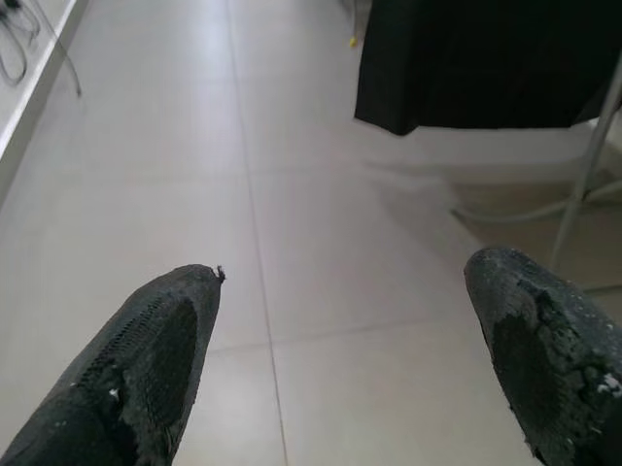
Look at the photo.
The spot at (254, 197) is more remote from the camera than the spot at (145, 316) by 41.6 inches.
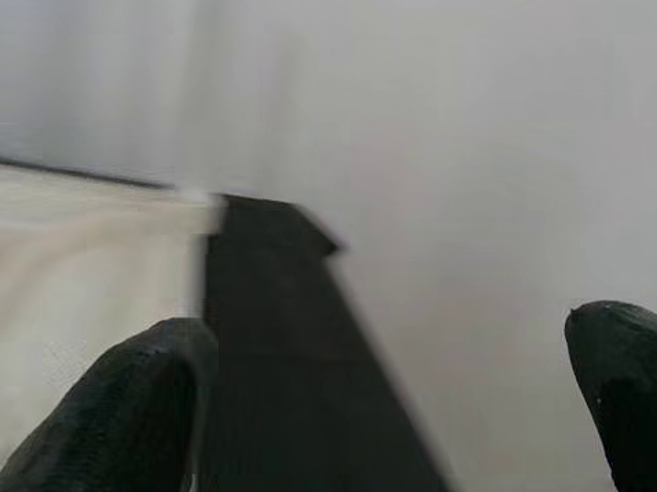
The spot at (458, 264) is more remote from the camera than the spot at (650, 348) by 30.4 inches.
